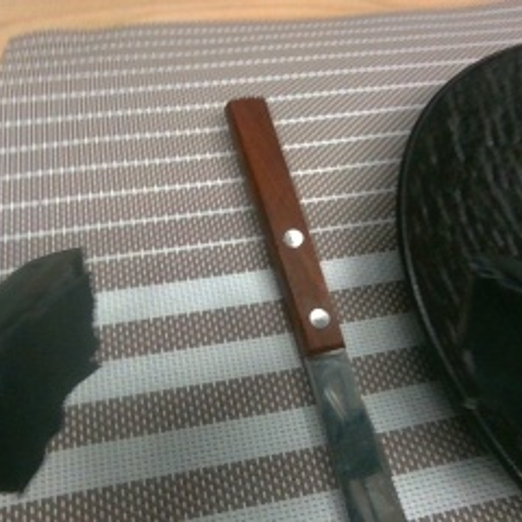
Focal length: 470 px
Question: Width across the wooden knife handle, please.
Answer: Looks like 1.2 cm.

